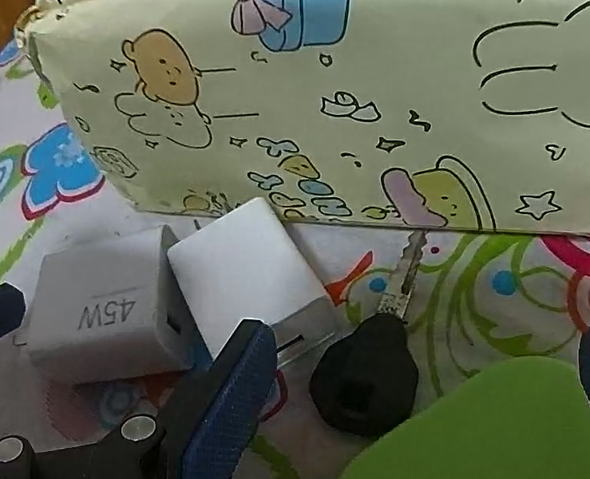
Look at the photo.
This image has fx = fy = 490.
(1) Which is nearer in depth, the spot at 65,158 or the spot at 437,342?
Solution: the spot at 437,342
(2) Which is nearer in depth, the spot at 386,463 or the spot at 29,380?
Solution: the spot at 386,463
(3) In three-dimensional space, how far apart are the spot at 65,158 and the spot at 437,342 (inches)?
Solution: 8.5 inches
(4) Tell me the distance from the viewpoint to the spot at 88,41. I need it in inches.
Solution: 4.7 inches
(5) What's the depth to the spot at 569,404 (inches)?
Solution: 4.5 inches
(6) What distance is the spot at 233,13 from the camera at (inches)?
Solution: 4.1 inches
